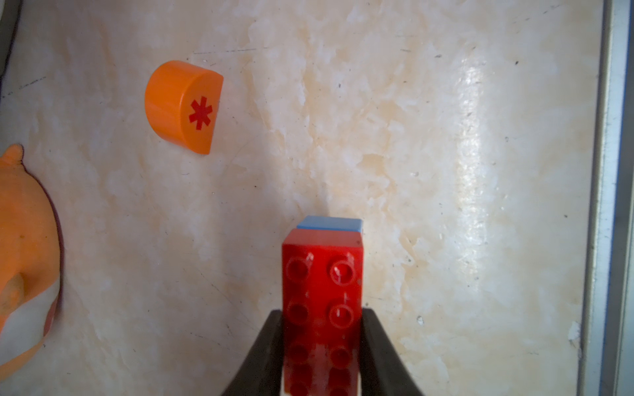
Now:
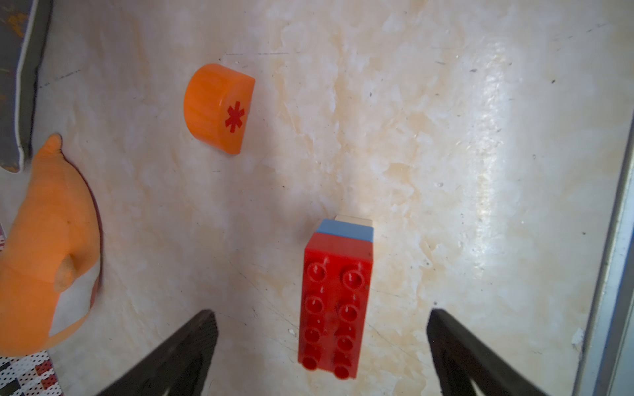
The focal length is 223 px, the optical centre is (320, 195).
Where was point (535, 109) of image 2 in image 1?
[502, 91]
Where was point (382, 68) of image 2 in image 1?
[349, 58]
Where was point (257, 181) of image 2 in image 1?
[227, 181]
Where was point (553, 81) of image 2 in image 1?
[516, 63]
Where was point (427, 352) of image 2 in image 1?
[417, 362]
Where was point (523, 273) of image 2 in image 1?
[509, 264]
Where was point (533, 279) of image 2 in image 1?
[520, 270]
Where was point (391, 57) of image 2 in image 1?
[357, 47]
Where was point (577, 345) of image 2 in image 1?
[574, 341]
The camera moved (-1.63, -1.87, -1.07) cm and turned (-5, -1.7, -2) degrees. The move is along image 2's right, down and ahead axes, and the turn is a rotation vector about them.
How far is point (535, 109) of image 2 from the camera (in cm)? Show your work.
Match in image 1: (502, 91)
Lens distortion: small
Corrected for the turn = (502, 91) rotated by (5, 1.7, 2) degrees = (526, 70)
Shift in y = 70 - 109 = -39 px
Pixels from centre = 70 - 195 = -125 px
Depth = (focal length * move down - pixels from centre * move ahead) / shift = (223 * (-1.87) - (-125) * (-1.07)) / (-39) = (-417.01 - 133.75) / (-39) = -550.76 / (-39) = 14.1 cm
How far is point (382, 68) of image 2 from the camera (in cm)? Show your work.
Match in image 1: (349, 58)
Lens distortion: small, but non-square pixels can throw off triangulation
Depth by eye ~ 16.3 cm
